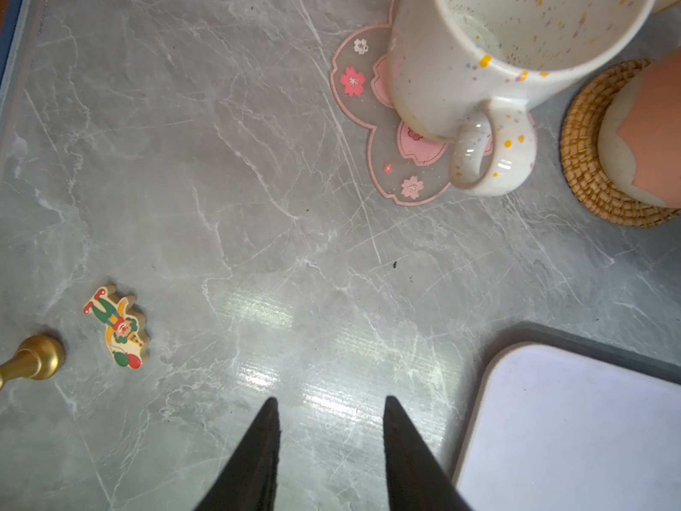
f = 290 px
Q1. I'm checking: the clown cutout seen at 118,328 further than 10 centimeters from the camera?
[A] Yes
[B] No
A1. A

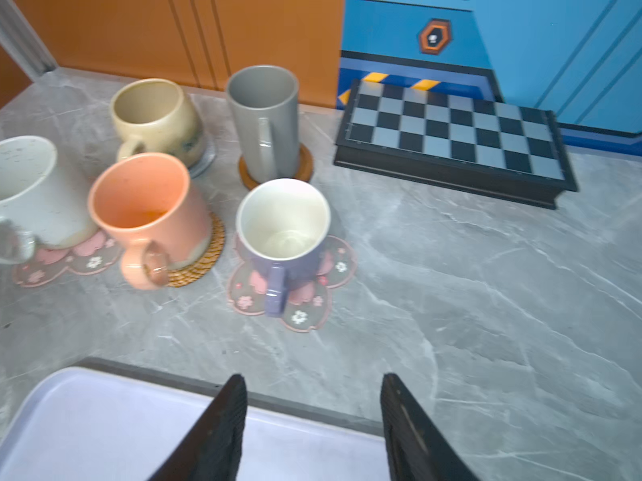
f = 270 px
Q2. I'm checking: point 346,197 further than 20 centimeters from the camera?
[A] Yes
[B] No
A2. A

